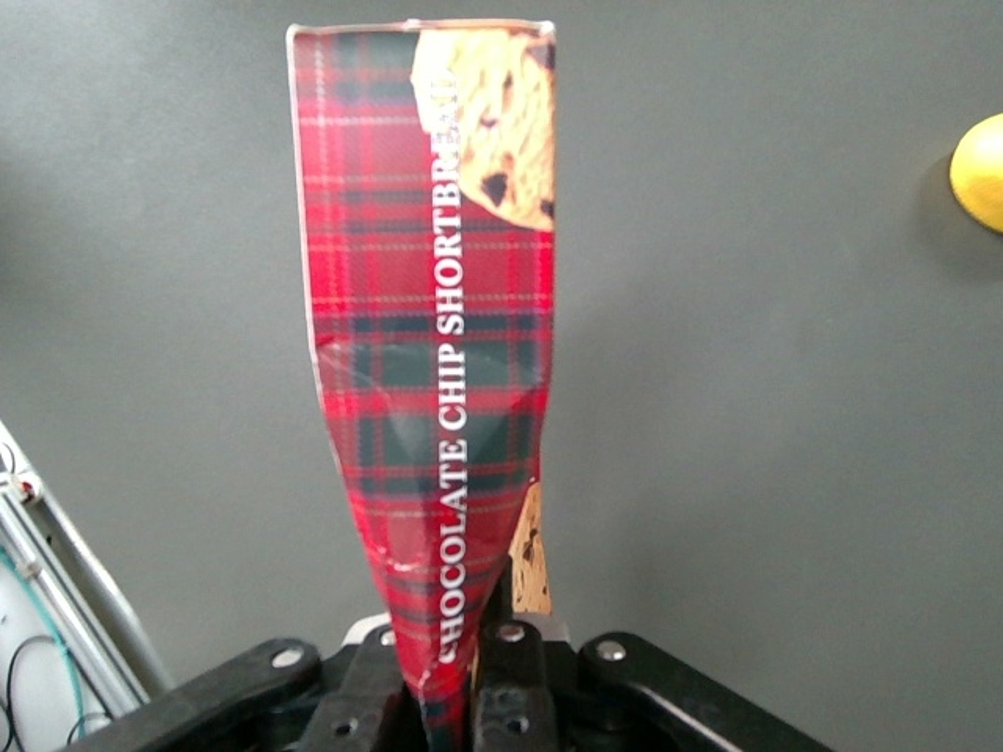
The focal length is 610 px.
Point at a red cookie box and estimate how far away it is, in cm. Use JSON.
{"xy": [431, 314], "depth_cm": 9.8}
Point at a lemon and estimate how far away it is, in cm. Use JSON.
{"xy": [978, 169], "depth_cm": 34.9}
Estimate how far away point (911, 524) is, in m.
0.36
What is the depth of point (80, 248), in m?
0.41
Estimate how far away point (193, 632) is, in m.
0.40
